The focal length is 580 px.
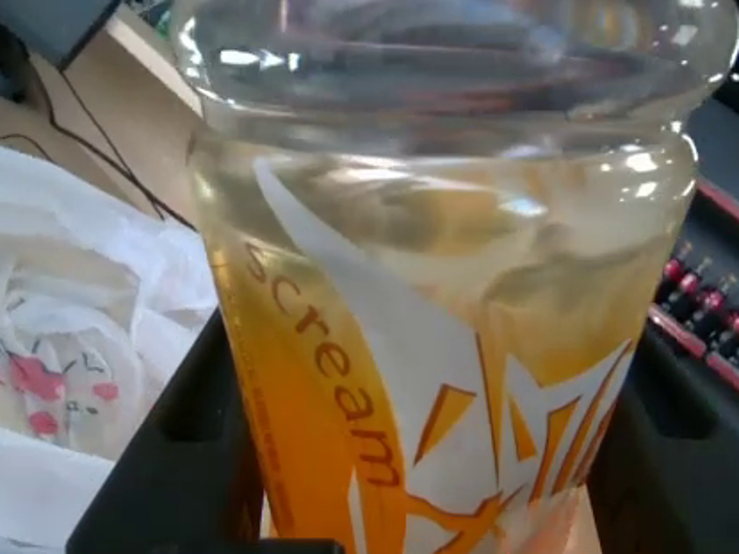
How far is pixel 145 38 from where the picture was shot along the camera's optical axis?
62.8 cm

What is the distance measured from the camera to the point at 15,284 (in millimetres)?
383

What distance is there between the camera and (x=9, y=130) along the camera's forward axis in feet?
2.133

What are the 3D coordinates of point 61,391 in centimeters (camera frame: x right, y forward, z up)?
(-19.4, 36.6, -7.2)

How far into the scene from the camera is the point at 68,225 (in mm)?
358

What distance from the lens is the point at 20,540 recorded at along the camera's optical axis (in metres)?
0.252

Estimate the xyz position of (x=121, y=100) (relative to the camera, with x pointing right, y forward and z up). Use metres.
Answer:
(-0.309, 0.732, 0.221)

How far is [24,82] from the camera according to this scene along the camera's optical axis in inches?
28.83

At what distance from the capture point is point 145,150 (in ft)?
2.369

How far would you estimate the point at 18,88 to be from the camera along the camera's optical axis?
2.389 feet

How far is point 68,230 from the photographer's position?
14.11 inches

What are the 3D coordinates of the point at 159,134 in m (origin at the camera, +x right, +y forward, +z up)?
(-0.255, 0.710, 0.173)
